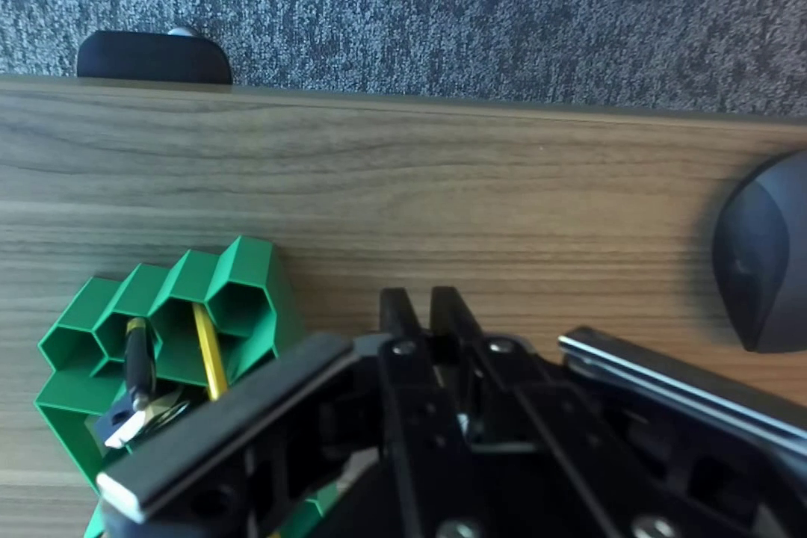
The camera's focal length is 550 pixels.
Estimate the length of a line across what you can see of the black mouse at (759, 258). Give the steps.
True size ≈ 8.3 cm
Opposite edges: (759, 169), (759, 352)
Size in the image = 352 - 169 = 183 px
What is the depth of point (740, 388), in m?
0.107
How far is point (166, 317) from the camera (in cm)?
22.9
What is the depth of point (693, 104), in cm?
93.5
